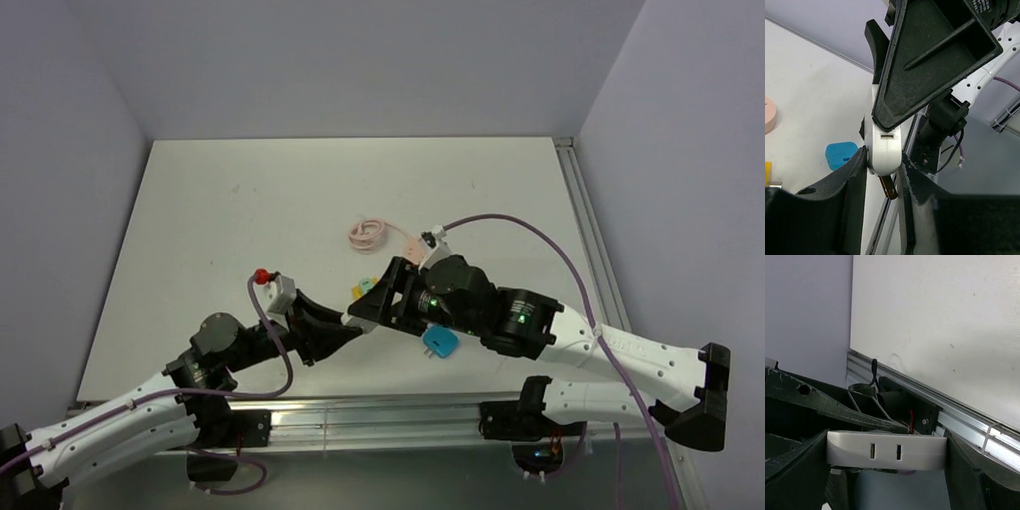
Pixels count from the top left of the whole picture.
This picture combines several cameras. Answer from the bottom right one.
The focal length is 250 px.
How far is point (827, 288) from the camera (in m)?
0.647
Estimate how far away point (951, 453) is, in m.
0.126
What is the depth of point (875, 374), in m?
0.557
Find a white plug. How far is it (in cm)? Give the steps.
Location: (923, 451)
Edge pixels: (826, 448), (945, 454)
Size in pixels = √((945 − 826)² + (454 − 448)²) = 119 px
Physical size ≈ 6.1 cm
Distance from the camera = focal length × physical size / size in pixels = 250 × 6.1 / 119 = 12.8 cm
